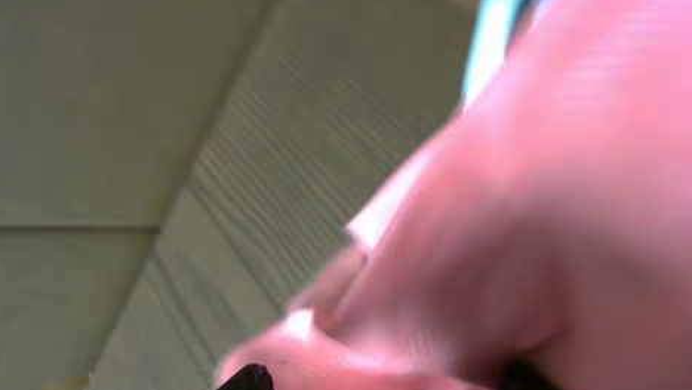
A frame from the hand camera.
From the camera's viewpoint, the closer of pixel (162,52) and pixel (400,120) is pixel (400,120).
Measured in 3D, the distance from pixel (86,40) to pixel (105,138) is 6 cm.
From the viewpoint of this photo, pixel (138,144) is 31 cm away.
The picture puts pixel (86,40) at a depth of 26 cm.
Pixel (105,138) is at a depth of 30 cm.
The picture puts pixel (117,272) at a depth of 37 cm.
